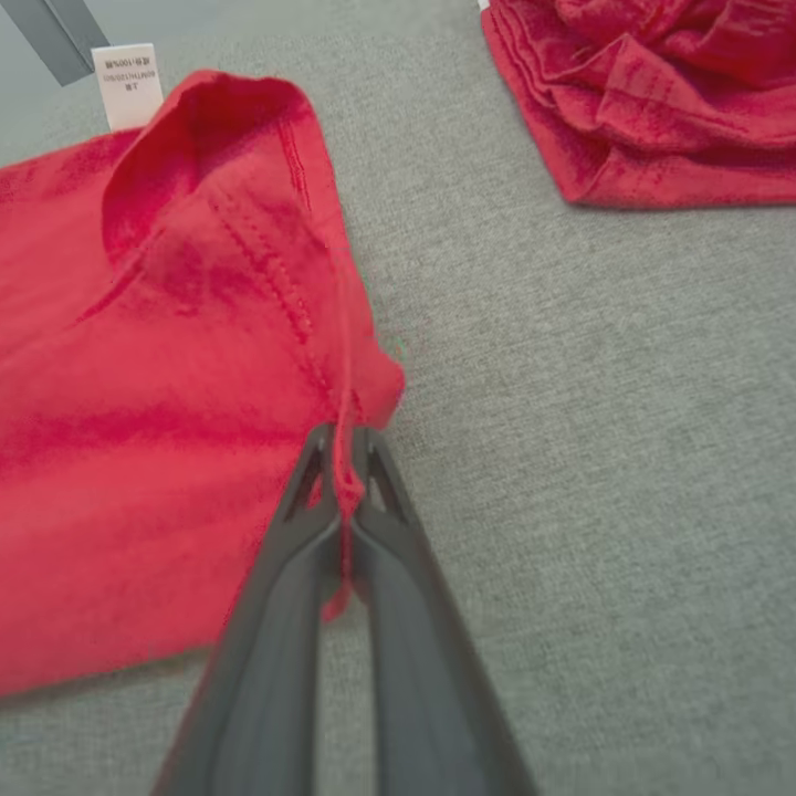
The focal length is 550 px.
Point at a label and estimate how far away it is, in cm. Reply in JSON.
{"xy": [126, 82], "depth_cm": 22.0}
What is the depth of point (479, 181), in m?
0.185
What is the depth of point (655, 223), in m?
0.159
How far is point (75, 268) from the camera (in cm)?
21.6
